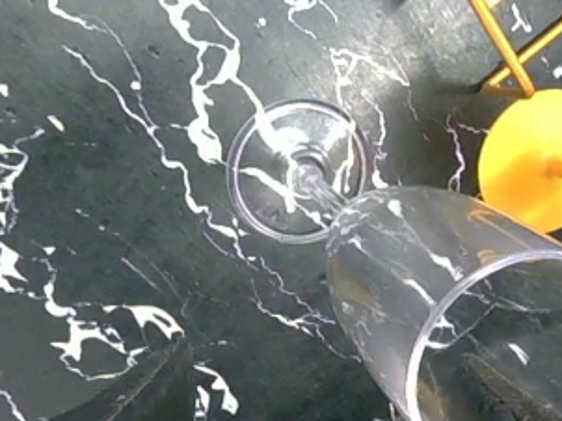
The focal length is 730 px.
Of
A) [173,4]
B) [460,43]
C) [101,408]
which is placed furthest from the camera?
[460,43]

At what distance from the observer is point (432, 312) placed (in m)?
0.144

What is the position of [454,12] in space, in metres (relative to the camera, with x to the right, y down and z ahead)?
(0.081, -0.091, 0.343)

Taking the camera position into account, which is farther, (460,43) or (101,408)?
(460,43)

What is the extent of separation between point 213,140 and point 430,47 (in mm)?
110

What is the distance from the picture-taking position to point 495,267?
0.142 m

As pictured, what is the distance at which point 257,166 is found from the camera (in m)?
0.343

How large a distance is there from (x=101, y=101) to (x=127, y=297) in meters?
0.090

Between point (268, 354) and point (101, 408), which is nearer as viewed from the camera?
point (101, 408)

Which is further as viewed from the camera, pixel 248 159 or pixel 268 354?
pixel 268 354

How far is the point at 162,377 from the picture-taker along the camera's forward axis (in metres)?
0.125

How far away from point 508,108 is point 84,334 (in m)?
0.232

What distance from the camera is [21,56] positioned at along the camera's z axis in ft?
1.021

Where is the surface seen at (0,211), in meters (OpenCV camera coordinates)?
(-0.121, 0.001, 0.325)

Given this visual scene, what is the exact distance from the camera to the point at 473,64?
13.82 inches

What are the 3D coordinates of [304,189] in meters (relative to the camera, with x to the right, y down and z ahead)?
(0.012, -0.010, 0.350)

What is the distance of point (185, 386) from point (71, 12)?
0.216 metres

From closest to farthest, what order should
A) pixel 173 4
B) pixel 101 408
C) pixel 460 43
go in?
pixel 101 408
pixel 173 4
pixel 460 43

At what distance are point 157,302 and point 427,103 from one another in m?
0.160

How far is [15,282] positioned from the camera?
0.333 m

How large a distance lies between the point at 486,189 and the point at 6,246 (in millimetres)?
230

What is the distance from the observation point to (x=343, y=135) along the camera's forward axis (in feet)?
1.138

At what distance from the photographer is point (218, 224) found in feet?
1.134
